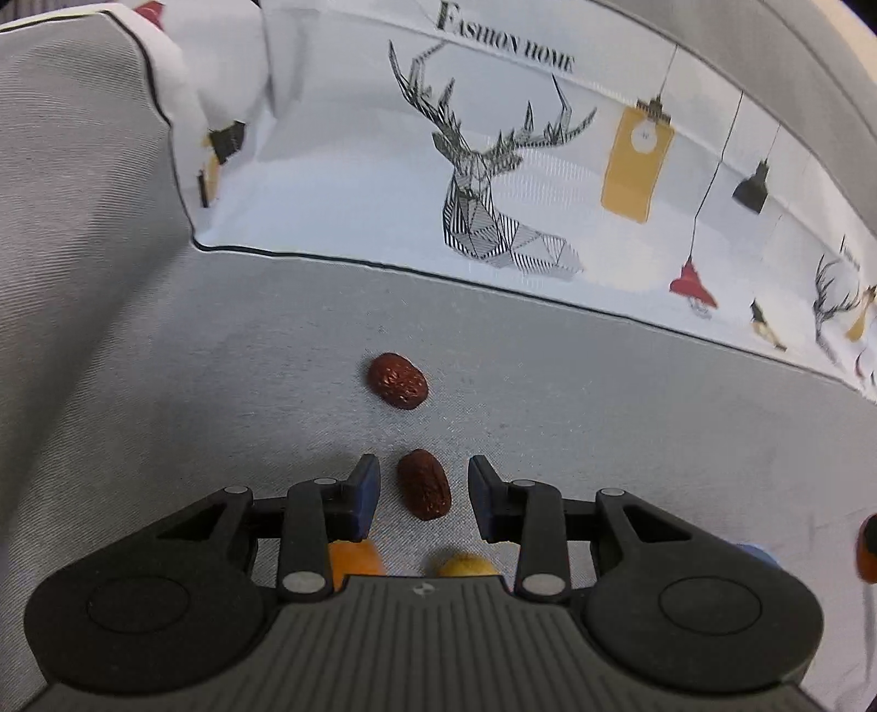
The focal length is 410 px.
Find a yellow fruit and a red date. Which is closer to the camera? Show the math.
Yellow fruit: pixel (463, 564), depth: about 16.1 cm
Red date: pixel (423, 485), depth: about 18.4 cm
Compare the depths: 16.1 < 18.4
Closer to the camera: yellow fruit
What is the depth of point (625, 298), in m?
0.322
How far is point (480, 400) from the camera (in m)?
0.230
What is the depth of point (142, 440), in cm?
16.5
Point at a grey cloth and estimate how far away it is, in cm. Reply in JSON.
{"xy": [603, 438], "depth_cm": 23.7}
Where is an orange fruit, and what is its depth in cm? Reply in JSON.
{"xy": [354, 556], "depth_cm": 14.4}
